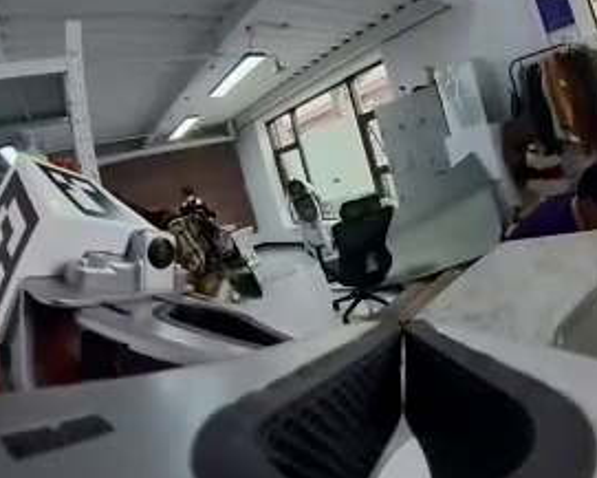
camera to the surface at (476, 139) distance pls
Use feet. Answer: 8.5
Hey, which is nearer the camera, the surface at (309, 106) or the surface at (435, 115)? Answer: surface at (435, 115)
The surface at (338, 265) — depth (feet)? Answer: 9.0
